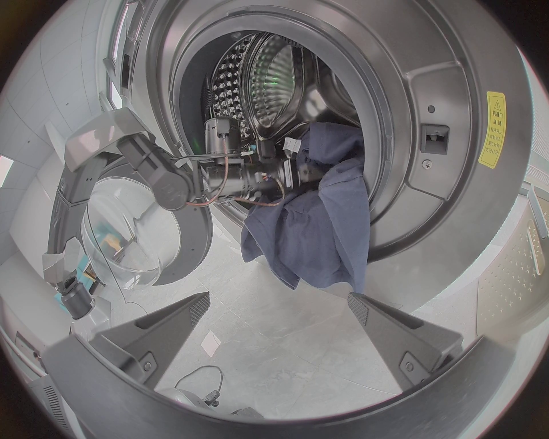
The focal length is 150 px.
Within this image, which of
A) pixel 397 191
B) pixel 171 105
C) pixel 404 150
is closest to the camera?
pixel 404 150

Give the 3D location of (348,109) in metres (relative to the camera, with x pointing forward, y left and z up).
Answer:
(0.285, -0.177, 0.263)

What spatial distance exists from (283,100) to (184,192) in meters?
0.387

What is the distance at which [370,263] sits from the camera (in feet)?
0.660

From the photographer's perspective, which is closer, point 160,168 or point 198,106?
point 160,168

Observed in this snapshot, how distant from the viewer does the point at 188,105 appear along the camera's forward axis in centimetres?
17.8

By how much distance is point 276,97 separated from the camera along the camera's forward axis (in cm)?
36.9

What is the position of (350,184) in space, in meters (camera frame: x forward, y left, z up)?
(0.133, -0.072, 0.033)

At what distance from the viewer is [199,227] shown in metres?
0.349

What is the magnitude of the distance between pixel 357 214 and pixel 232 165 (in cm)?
17.1

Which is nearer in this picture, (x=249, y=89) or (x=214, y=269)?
(x=249, y=89)

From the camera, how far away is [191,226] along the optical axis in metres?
0.341

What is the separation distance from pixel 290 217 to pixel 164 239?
32.0 centimetres

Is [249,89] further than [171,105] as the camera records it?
Yes

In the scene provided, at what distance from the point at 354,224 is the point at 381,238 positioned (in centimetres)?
5.5

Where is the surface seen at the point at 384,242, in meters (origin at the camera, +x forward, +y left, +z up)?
(0.164, -0.141, -0.032)

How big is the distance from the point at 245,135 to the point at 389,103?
51.9 cm

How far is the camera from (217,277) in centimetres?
69.5

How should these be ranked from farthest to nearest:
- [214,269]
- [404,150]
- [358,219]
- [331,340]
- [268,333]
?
[214,269]
[268,333]
[331,340]
[358,219]
[404,150]

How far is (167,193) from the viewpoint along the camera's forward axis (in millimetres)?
170

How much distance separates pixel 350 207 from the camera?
14.1 cm

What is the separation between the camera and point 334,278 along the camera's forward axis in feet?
0.737

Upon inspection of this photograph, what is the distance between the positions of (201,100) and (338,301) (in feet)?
2.001
